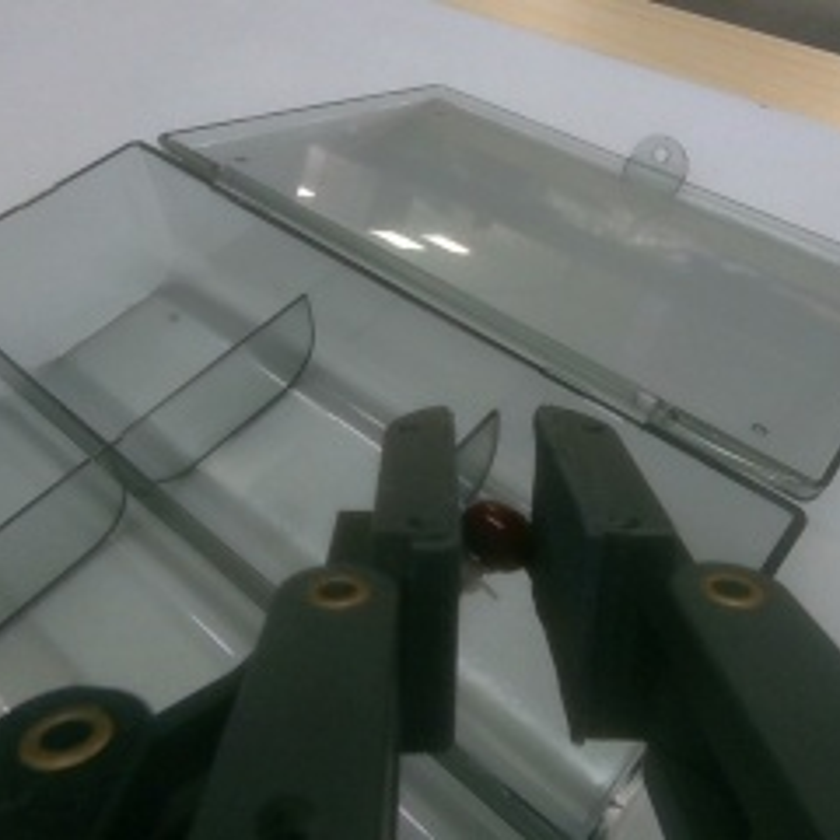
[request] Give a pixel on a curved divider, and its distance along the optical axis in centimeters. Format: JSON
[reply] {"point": [211, 376], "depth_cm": 17.7}
